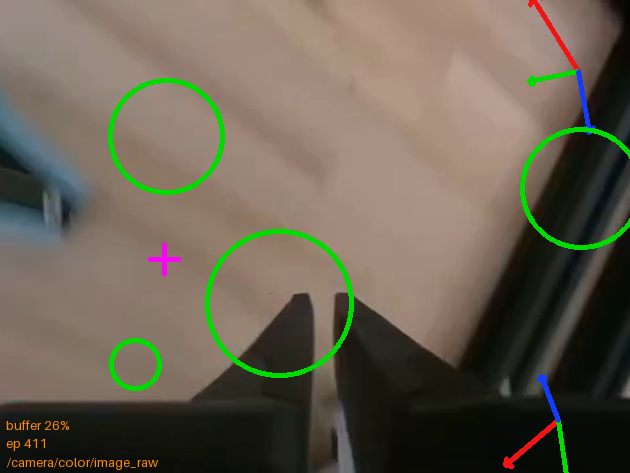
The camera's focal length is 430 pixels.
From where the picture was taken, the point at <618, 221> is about 20.5 centimeters away.
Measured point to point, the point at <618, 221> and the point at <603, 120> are 4.7 centimeters apart.
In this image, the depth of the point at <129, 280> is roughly 12.8 centimeters.
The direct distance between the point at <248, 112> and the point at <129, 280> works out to 6.6 centimeters.
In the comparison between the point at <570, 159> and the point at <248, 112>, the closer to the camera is the point at <248, 112>.
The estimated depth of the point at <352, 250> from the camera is 15.7 centimeters.
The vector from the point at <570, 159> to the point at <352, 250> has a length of 11.3 centimeters.
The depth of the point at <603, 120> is 19.8 centimeters.
